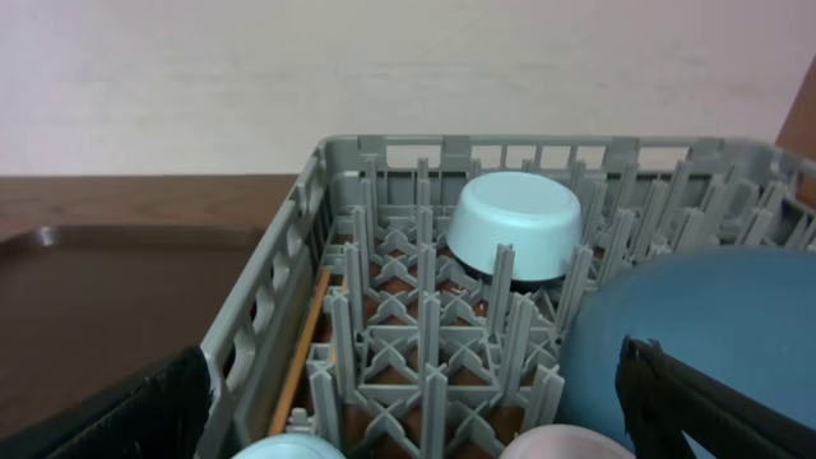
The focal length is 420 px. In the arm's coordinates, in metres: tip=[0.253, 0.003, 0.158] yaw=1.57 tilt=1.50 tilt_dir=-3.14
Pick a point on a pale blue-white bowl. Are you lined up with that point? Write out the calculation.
Pale blue-white bowl: at (518, 230)
Going straight down, the gripper lands: below the image
Offset right in the image ~ 0.081 m
Offset up in the image ~ 0.204 m
Image right, in the arm's axes = (cos(yaw), sin(yaw)) = (cos(1.57), sin(1.57)) = (0.001, 1.000)
Image up, in the arm's axes = (-sin(yaw), cos(yaw)) = (-1.000, 0.001)
Move = offset right * image right + offset up * image up = 0.081 * (0.001, 1.000) + 0.204 * (-1.000, 0.001) = (-0.204, 0.081) m
New position = tip + move = (0.253, 0.003) + (-0.204, 0.081) = (0.049, 0.084) m
Length of the move = sqrt((-0.204)**2 + 0.081**2) = 0.219 m
Lined up (within 0.02 m)? 0.219 >= 0.02, so no
